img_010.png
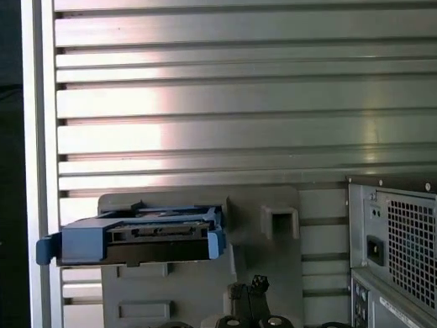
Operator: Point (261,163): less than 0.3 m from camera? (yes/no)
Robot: no
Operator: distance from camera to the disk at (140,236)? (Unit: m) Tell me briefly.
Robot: 0.215 m.
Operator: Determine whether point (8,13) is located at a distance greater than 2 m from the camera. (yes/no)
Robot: no
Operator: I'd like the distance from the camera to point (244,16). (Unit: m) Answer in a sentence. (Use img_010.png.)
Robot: It's roughly 0.369 m from the lens.
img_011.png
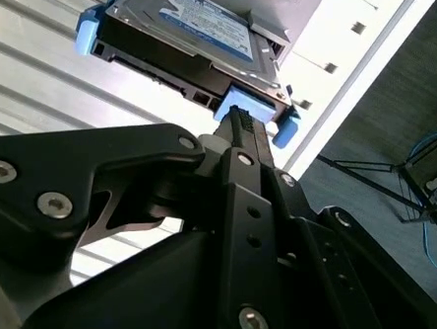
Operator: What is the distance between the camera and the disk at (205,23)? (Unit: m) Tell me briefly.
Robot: Around 0.238 m.
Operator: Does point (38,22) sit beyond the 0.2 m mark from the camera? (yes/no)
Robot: yes
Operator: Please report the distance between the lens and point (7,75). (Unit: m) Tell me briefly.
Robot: Close to 0.349 m.
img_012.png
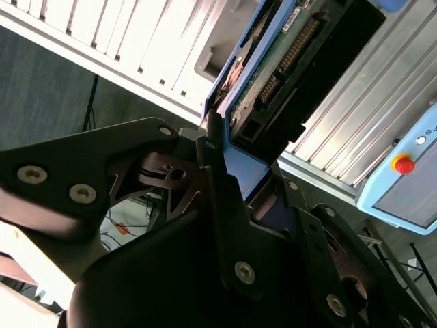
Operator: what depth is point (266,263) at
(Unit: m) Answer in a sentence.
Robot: Point (266,263) sits about 0.078 m away.
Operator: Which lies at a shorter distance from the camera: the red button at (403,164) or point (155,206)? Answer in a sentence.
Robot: The red button at (403,164) is closest.
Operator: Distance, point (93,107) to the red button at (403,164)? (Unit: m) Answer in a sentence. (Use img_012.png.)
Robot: It's about 1.292 m.
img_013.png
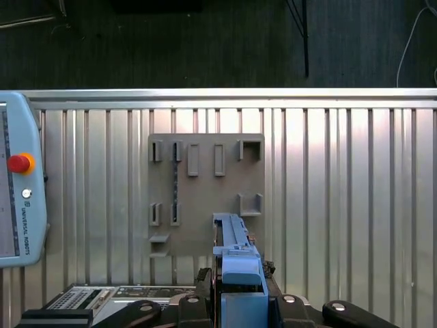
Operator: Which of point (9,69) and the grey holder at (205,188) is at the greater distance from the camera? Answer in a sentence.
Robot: Point (9,69) is the more distant one.
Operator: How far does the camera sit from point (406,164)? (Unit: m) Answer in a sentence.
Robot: It's roughly 0.488 m from the lens.
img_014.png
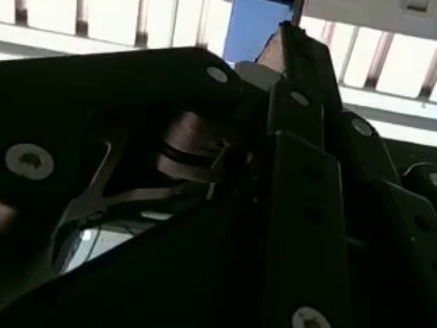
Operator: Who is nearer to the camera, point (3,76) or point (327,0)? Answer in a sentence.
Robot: That's point (3,76).
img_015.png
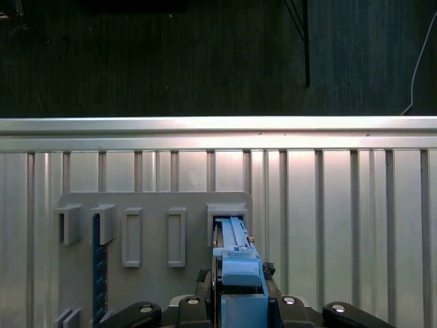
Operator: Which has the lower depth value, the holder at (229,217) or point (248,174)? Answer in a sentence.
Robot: The holder at (229,217) is in front.
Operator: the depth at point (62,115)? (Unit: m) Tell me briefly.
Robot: Around 1.113 m.
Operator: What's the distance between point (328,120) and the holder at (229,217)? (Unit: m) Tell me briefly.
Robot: Around 0.156 m, point to point.
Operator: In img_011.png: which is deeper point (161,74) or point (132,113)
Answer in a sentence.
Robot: Point (132,113) is the farther one.
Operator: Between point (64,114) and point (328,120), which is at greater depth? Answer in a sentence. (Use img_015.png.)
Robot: The more distant is point (64,114).
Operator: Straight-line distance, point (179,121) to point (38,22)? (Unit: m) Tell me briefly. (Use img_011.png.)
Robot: ~0.149 m
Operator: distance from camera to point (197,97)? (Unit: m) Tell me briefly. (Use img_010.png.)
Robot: 0.369 m, roughly.
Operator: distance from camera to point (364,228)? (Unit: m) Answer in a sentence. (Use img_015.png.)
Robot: I'd estimate 0.296 m.
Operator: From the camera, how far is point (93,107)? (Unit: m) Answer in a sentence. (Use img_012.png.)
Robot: I'd estimate 1.317 m.
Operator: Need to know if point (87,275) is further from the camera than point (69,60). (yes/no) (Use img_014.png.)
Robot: no
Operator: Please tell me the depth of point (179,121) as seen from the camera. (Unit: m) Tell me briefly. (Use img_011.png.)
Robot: Roughly 0.374 m.
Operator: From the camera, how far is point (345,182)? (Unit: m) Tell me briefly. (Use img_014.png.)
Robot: Approximately 0.112 m.
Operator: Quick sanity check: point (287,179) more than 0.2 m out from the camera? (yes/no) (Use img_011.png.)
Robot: no
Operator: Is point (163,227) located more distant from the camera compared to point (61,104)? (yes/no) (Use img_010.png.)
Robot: no
